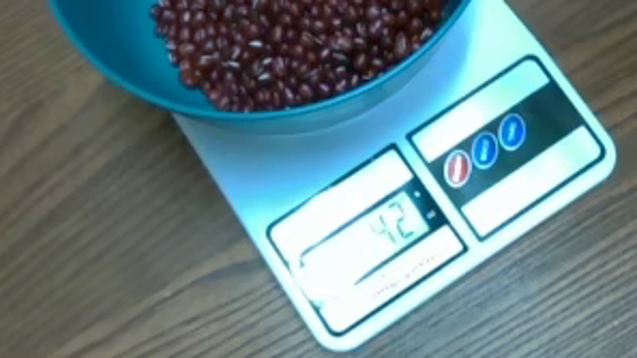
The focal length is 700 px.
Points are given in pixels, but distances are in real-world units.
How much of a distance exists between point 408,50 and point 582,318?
0.135m

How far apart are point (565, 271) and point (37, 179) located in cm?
25.1

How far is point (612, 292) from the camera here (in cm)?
29.4

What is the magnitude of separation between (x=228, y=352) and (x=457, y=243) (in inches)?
4.37

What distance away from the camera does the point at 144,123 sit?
1.128ft

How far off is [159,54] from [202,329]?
0.400 feet

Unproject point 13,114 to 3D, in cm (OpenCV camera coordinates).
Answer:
(-15.4, -3.2, 35.4)

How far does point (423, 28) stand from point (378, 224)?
0.083 metres

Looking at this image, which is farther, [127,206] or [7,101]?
[7,101]

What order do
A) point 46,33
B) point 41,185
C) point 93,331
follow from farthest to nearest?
point 46,33 → point 41,185 → point 93,331

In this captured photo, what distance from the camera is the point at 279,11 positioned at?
0.288 meters

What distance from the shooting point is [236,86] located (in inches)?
11.39

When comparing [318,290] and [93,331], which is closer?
[318,290]

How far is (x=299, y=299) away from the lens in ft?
0.961

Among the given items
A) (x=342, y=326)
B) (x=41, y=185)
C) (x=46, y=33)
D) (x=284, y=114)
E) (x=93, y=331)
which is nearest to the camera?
(x=284, y=114)

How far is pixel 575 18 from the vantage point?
1.087ft

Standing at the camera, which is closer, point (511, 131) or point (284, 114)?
point (284, 114)

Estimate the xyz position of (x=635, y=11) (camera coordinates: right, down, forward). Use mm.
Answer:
(151, -79, 329)

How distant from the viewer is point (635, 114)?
315 millimetres

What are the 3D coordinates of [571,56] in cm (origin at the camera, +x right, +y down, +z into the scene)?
(11.9, -5.7, 32.6)

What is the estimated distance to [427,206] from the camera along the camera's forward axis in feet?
0.973

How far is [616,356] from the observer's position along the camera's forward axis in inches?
11.29
